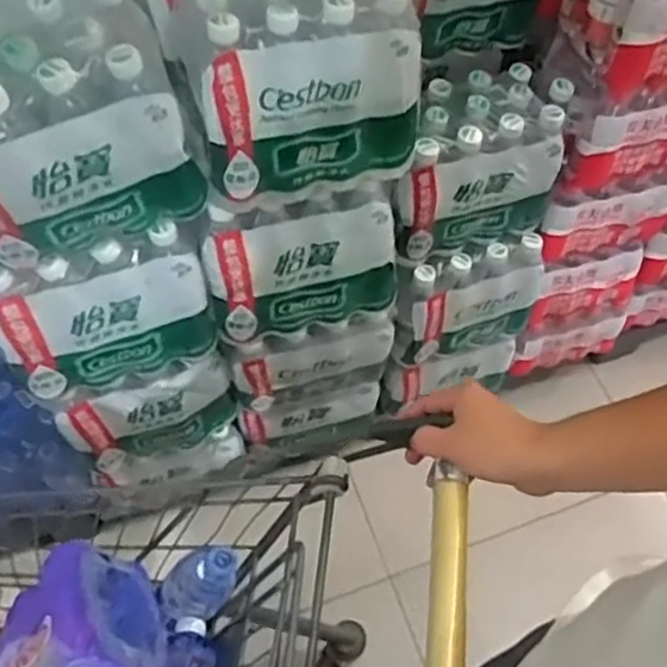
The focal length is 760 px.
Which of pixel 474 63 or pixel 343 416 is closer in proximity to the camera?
pixel 474 63

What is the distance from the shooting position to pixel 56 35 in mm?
749

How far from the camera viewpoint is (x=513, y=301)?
4.210ft

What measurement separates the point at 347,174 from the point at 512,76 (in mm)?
355

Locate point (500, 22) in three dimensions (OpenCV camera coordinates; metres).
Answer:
(0.250, -0.465, 1.111)

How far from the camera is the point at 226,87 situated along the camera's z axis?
775mm

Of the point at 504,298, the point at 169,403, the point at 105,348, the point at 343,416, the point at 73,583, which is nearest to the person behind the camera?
the point at 73,583

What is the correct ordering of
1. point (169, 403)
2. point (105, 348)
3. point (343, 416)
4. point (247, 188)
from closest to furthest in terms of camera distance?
point (247, 188)
point (105, 348)
point (169, 403)
point (343, 416)

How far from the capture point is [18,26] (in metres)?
0.751

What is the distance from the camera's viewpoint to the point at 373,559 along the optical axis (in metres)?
1.545

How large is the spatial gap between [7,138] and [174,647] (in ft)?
1.782

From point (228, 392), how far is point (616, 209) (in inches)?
28.11

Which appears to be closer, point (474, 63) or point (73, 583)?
point (73, 583)

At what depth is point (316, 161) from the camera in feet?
2.904

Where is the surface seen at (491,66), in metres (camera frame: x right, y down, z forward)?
(0.253, -0.429, 1.197)

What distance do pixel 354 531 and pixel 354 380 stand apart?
0.400 meters

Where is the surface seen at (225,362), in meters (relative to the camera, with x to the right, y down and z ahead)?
(-0.160, 0.043, 1.156)

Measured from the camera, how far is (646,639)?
377 mm

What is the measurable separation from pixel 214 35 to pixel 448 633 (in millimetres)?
574

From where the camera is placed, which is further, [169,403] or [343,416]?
[343,416]

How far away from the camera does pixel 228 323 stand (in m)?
1.045

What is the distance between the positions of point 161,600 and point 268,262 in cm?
41.9

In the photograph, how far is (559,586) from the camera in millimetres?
1436
